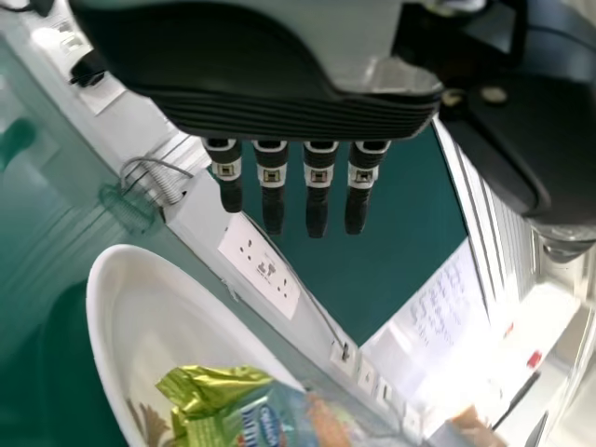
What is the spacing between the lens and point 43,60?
0.986 ft

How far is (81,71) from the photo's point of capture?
0.317m

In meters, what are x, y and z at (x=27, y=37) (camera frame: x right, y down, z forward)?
(-0.292, -0.187, 0.284)

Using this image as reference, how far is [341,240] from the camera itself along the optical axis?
0.686m

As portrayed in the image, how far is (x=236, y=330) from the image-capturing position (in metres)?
0.300

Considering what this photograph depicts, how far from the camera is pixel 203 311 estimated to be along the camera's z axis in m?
0.274

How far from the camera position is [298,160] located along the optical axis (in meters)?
0.631

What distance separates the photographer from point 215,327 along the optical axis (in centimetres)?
28.2

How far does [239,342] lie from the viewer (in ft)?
0.981

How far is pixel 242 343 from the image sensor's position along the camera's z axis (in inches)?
11.85
